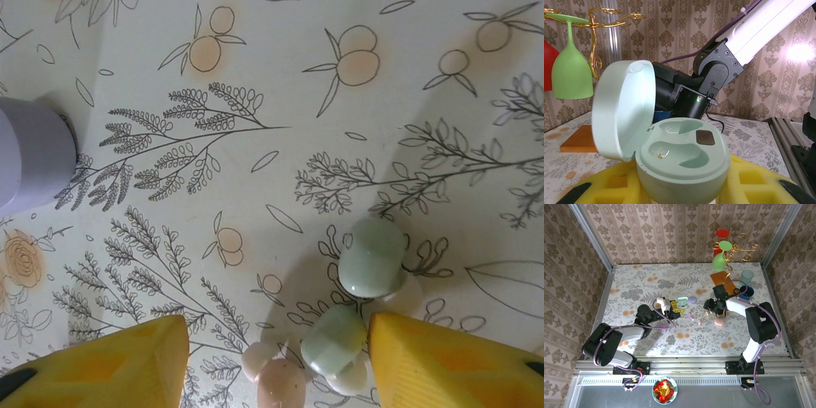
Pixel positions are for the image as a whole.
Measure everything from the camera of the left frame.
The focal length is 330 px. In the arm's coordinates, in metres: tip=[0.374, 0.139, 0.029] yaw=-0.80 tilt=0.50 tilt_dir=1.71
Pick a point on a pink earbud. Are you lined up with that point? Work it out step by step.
Pink earbud: at (282, 385)
Going straight down, the gripper lands at: (298, 306)
Error right in the picture ≈ -0.002 m
Error up in the picture ≈ -0.023 m
Picture right, in the arm's axes = (cos(yaw), sin(yaw)) = (cos(-0.80), sin(-0.80)) = (0.697, -0.717)
Picture up, in the arm's axes = (-sin(yaw), cos(yaw)) = (0.717, 0.697)
Move = error right · picture right + error up · picture up = -0.002 · (0.697, -0.717) + (-0.023) · (0.717, 0.697) = (-0.018, -0.015) m
Goal = tip + move = (0.374, 0.139) + (-0.018, -0.015) = (0.356, 0.124) m
Distance to move = √((-0.018)² + (-0.015)²) = 0.023 m
Lined up (within 0.02 m)? 0.023 ≥ 0.02, so no
